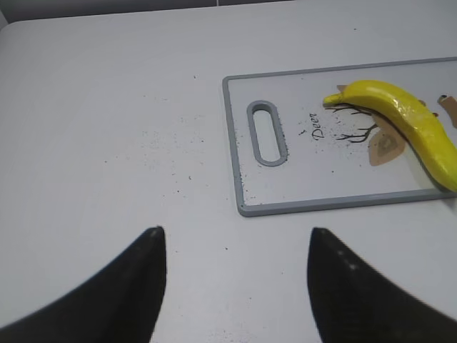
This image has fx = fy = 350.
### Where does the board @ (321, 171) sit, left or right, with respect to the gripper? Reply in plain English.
right

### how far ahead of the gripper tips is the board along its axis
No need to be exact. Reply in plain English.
28 centimeters in the pointing direction.

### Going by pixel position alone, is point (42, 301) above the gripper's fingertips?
No.

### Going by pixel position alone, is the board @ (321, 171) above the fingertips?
Yes.

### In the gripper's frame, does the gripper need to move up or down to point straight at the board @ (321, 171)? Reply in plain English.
Move down.

